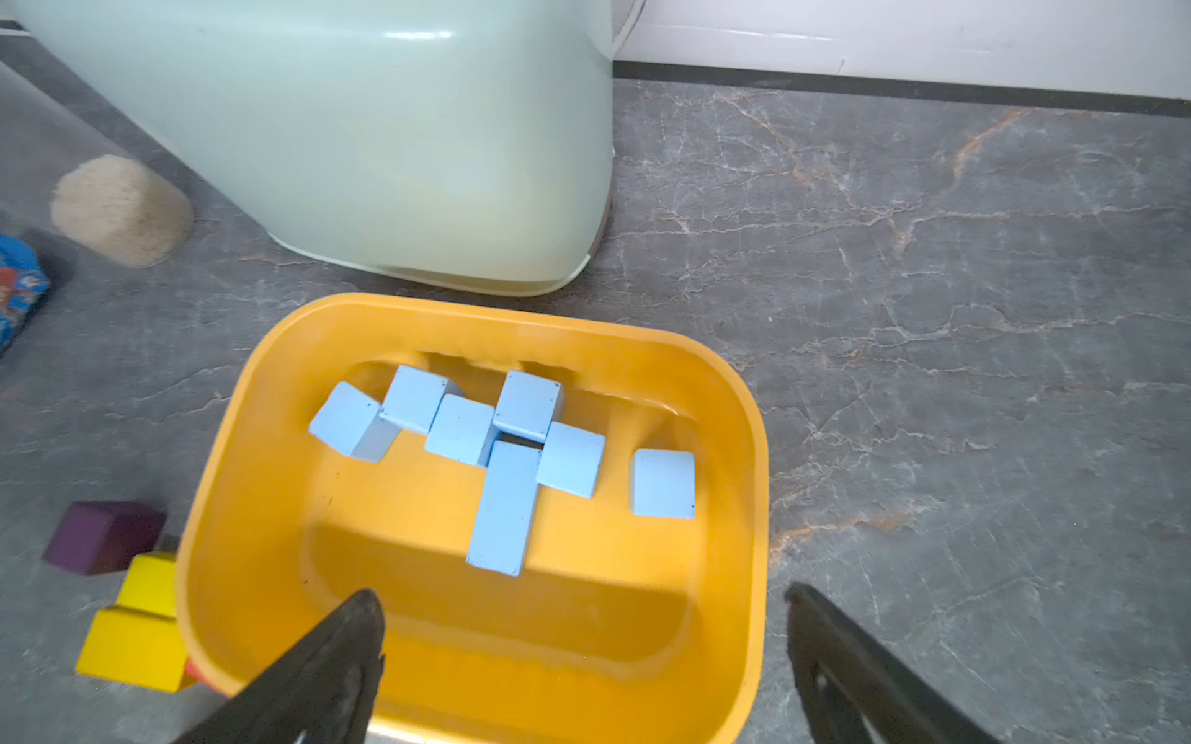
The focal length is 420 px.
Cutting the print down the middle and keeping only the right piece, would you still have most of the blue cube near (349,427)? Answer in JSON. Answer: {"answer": "no"}
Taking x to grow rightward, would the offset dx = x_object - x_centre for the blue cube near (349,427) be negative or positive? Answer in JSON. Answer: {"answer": "negative"}
